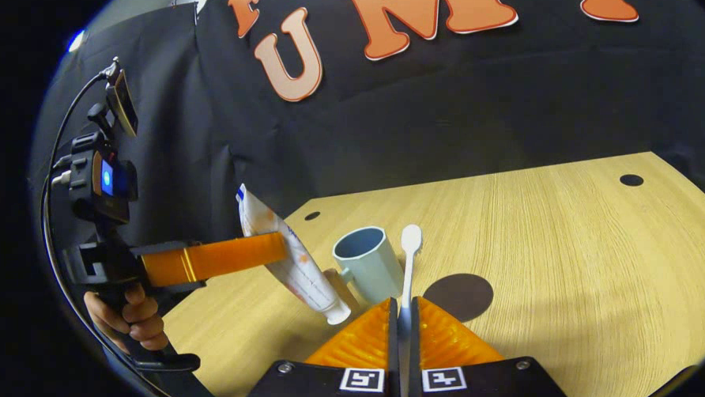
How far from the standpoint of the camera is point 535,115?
397 millimetres

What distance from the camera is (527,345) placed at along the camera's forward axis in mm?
152

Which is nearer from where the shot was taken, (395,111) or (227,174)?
(395,111)

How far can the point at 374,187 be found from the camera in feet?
2.533

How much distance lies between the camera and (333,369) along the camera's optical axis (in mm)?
70

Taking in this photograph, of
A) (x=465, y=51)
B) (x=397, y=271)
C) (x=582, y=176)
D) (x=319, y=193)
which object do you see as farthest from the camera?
(x=319, y=193)

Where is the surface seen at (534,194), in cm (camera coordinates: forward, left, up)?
(37.0, -32.2, 0.5)

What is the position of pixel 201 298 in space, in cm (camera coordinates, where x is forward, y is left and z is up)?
(50.5, 39.2, -27.8)

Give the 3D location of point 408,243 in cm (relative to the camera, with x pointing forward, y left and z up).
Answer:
(16.5, -3.7, -3.4)

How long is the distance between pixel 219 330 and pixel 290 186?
728 millimetres

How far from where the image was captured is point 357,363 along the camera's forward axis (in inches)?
3.23

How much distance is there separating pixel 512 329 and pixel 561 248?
5.64 inches

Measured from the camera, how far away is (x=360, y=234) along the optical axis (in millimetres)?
327

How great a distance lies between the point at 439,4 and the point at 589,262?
1.892 feet

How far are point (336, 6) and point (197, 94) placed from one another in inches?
30.22

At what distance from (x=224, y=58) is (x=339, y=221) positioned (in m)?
0.889

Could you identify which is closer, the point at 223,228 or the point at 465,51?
the point at 465,51

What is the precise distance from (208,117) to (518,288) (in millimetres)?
1216

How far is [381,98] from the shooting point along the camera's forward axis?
0.586 meters

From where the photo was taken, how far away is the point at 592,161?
14.15 inches

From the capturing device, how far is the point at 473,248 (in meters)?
0.324

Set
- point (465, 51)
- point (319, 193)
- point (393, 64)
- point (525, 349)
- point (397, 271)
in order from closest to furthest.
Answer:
point (525, 349), point (397, 271), point (465, 51), point (393, 64), point (319, 193)

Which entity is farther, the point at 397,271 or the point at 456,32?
the point at 456,32
